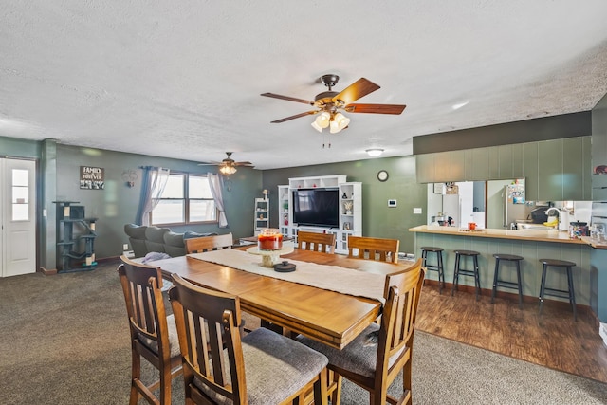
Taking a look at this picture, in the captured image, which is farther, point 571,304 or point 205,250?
point 571,304

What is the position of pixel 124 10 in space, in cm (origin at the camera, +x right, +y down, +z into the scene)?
(-101, -109, 159)

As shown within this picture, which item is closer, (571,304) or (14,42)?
(14,42)

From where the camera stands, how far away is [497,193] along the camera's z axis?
450 centimetres

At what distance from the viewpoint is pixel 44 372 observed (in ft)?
6.99

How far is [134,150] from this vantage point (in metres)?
5.75

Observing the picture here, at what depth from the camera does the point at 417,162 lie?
177 inches

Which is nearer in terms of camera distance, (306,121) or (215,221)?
(306,121)

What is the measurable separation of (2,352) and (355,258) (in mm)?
3118

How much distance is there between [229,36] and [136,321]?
186 centimetres

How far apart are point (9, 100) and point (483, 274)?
19.8ft

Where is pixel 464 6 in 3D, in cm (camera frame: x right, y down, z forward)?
(89, -109, 156)

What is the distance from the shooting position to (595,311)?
3.06m

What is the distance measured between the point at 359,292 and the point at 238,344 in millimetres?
703

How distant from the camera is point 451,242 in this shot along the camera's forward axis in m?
4.16

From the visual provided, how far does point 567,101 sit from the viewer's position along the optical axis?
300 centimetres

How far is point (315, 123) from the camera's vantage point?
2.50m

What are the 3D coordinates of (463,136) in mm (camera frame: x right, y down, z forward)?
(2356, -979, 4133)

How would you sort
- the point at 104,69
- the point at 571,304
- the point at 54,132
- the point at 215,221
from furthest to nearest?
the point at 215,221
the point at 54,132
the point at 571,304
the point at 104,69

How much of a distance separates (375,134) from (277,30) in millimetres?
2929

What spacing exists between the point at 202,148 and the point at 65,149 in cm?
248

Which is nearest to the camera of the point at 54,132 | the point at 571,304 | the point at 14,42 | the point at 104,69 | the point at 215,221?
the point at 14,42

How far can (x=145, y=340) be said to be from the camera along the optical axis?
1.61m
